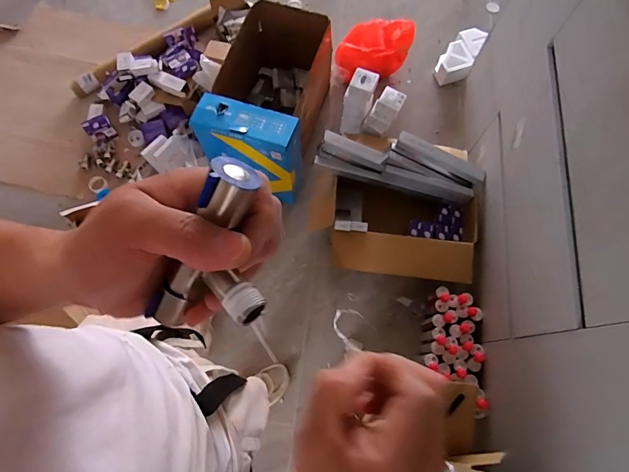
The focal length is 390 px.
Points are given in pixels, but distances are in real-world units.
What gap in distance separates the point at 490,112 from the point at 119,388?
1.469 metres

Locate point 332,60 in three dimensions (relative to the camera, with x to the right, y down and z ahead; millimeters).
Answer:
(80, -786, 1735)

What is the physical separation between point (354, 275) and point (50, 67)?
1632 mm

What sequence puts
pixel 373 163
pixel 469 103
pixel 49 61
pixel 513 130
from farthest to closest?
1. pixel 49 61
2. pixel 469 103
3. pixel 373 163
4. pixel 513 130

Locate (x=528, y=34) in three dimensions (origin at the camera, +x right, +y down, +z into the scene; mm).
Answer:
(656, -615, 1182)

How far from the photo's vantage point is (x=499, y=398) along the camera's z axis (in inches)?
45.58

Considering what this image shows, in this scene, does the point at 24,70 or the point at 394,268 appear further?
the point at 24,70

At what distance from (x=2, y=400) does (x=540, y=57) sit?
1.371m

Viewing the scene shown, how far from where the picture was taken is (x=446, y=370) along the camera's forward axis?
1234 millimetres

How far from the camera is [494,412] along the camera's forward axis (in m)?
1.139

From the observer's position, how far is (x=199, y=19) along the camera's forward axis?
1876 millimetres

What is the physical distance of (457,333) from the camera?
1.278 metres

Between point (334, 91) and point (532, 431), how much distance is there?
150.1 cm

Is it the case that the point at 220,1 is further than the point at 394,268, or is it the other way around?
the point at 220,1

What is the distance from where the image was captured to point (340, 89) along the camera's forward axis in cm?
179.1

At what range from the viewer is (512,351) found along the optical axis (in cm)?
119.5

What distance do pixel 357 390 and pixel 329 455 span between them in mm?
40

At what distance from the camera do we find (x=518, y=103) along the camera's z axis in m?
1.234

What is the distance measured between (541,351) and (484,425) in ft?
0.961

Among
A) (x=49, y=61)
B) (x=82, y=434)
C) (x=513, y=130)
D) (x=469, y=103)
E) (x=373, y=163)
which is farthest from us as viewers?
(x=49, y=61)

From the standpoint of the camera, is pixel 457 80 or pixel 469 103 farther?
pixel 457 80

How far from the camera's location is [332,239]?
1.378 m

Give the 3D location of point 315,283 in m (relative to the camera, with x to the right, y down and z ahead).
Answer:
(0.003, 0.182, 1.470)
